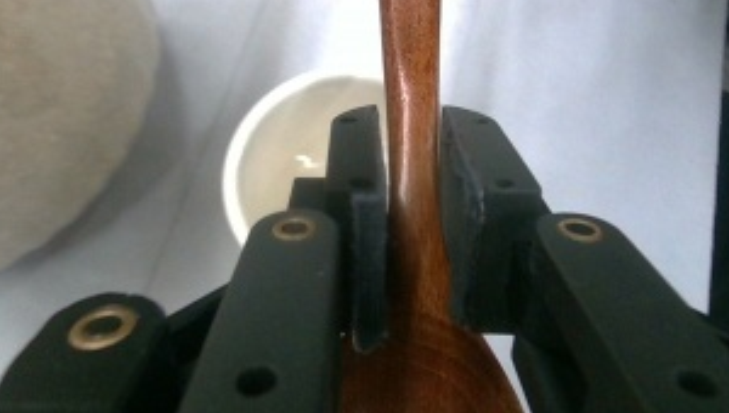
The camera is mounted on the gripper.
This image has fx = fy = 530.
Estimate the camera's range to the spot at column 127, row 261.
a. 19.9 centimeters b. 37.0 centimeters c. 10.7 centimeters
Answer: a.
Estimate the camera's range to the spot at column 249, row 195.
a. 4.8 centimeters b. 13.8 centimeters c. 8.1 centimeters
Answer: b.
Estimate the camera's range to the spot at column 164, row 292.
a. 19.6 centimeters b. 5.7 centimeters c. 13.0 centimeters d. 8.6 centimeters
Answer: a.
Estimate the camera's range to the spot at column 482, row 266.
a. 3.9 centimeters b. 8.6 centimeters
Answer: b.
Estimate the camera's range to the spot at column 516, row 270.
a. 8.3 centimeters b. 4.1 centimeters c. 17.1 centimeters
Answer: a.
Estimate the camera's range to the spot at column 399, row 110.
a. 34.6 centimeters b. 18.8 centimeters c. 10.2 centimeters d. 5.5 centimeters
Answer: c.
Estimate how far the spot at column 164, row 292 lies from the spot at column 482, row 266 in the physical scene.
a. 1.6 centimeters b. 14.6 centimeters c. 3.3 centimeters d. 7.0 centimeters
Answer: b.
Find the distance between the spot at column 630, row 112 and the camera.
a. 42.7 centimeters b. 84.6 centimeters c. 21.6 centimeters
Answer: c.
